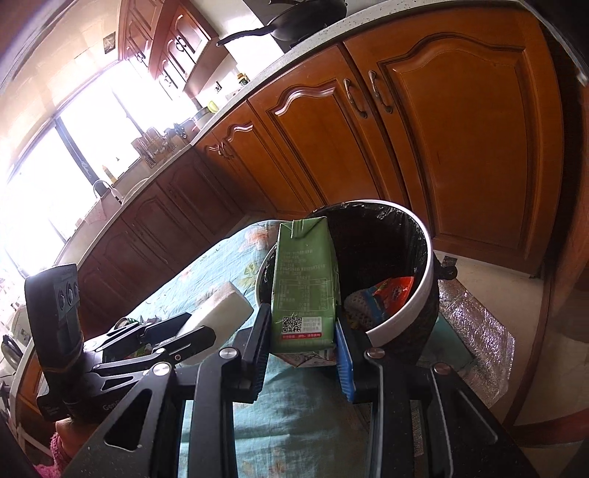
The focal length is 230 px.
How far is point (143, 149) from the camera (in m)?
1.405
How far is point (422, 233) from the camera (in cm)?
20.8
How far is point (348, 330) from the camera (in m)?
0.097
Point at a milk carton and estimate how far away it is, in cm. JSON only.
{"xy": [306, 287], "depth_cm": 12.2}
